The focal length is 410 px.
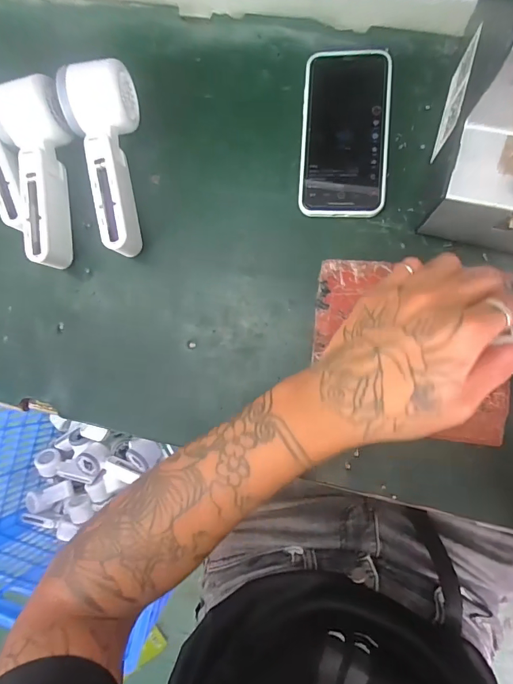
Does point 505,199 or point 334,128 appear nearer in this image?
point 505,199

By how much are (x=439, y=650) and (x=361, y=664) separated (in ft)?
0.318

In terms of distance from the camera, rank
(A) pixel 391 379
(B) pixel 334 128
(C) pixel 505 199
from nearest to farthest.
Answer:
1. (A) pixel 391 379
2. (C) pixel 505 199
3. (B) pixel 334 128

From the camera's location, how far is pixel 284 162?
371 mm

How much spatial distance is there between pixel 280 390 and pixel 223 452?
55 mm

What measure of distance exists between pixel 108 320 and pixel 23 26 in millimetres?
299

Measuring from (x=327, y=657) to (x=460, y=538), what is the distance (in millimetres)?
236

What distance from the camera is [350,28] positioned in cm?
36.9

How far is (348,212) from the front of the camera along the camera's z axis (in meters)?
0.361

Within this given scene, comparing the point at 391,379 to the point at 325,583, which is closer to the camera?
the point at 391,379

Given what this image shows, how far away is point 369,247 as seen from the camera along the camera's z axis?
36.4cm

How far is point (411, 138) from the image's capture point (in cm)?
36.4

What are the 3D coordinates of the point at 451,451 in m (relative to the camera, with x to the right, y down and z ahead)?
(0.229, 0.129, 0.482)

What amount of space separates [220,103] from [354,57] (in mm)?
125

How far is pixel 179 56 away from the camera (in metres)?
0.389

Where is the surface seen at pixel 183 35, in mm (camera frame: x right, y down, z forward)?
(-70, -292, 389)

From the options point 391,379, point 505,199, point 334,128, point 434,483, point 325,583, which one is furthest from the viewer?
point 434,483

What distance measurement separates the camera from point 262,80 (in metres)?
0.377

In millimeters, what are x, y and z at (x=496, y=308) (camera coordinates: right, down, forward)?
(140, -20, 240)

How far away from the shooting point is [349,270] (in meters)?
0.322

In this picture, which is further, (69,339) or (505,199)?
(69,339)

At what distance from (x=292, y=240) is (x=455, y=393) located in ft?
0.651

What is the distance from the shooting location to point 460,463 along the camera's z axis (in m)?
0.480
